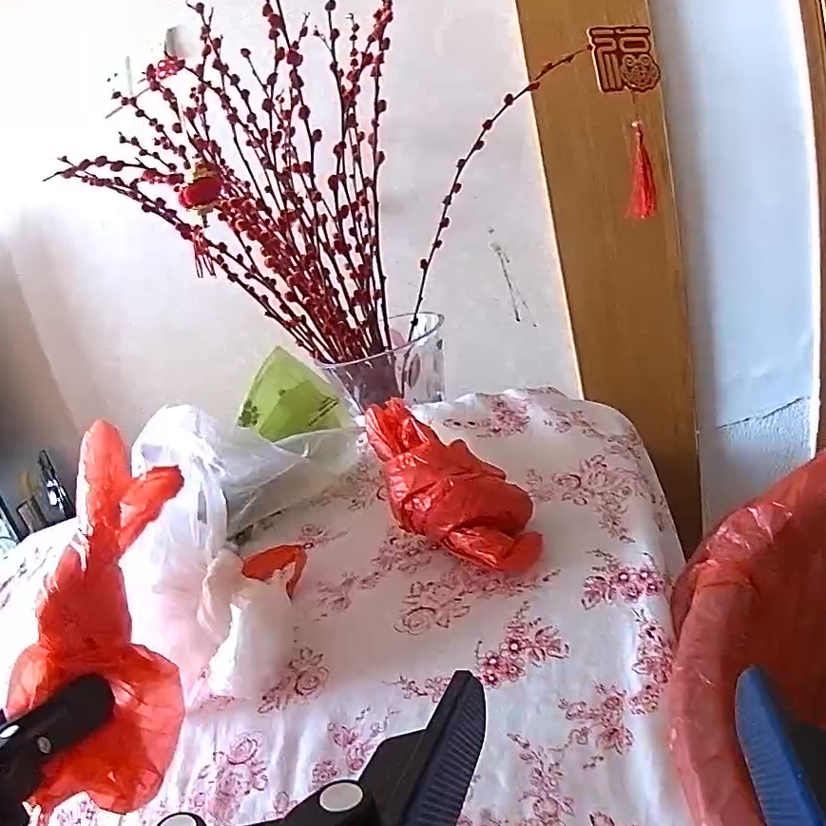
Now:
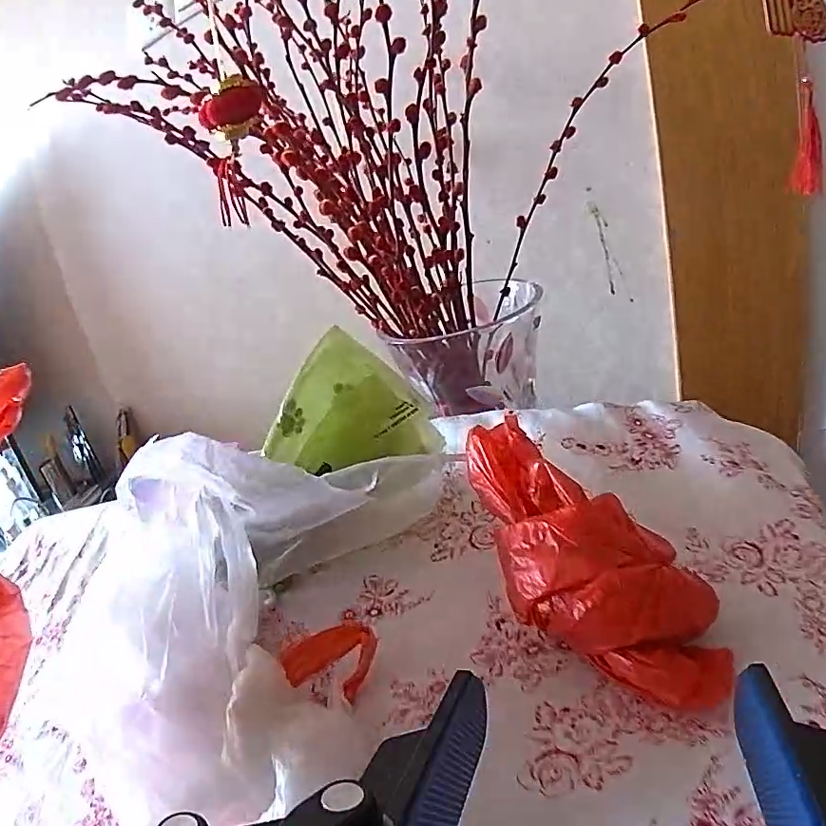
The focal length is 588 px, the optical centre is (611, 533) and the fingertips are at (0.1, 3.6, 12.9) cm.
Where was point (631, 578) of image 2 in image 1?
[461, 480]
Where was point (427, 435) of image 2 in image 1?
[346, 422]
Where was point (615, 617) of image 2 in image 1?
[450, 505]
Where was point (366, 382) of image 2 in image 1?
[301, 386]
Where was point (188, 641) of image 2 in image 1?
[180, 548]
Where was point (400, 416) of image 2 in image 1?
[326, 408]
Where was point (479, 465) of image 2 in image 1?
[372, 426]
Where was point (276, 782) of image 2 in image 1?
[232, 624]
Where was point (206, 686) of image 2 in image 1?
[190, 575]
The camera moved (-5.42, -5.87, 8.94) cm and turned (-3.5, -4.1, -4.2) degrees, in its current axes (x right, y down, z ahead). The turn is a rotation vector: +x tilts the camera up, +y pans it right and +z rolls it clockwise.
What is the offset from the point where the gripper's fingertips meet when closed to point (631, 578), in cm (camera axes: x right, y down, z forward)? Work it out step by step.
Match in image 1: (461, 480)
Lens distortion: small
With the camera's turn undone = (461, 480) rotated by (3.5, 4.1, 4.2) degrees = (510, 435)
Disparity in y = 435 - 578 = -143 px
Pixels from centre = 435 - 533 = -98 px
Depth = (focal length * move down - pixels from centre * move ahead) / disparity = (588 * (-5.87) - (-98) * 8.94) / (-143) = (-3451.56 - (-876.12)) / (-143) = -2575.44 / (-143) = 18.0 cm
Right of the camera = (x - centre x) * depth / focal length = (631 - 611) * 18.0 / 588 = 0.6 cm
Down from the camera = (y - centre y) * depth / focal length = (578 - 533) * 18.0 / 588 = 1.4 cm
From the fingertips = (right, down, depth) - fingertips = (0.6, 1.4, 18.0) - (0.1, 3.6, 12.9) = (0.5, -2.2, 5.1) cm
Between the fingers? no
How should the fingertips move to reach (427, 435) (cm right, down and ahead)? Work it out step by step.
Match in image 1: (346, 422)
Lens distortion: too large to triangulate
Estimated depth ~ 26.9 cm
Right of the camera ~ -8.8 cm
Down from the camera ~ -4.7 cm
From the fingertips = (right, down, depth) - fingertips = (-8.8, -4.7, 26.9) - (0.1, 3.6, 12.9) = (-8.9, -8.3, 14.0) cm
Between the fingers? no
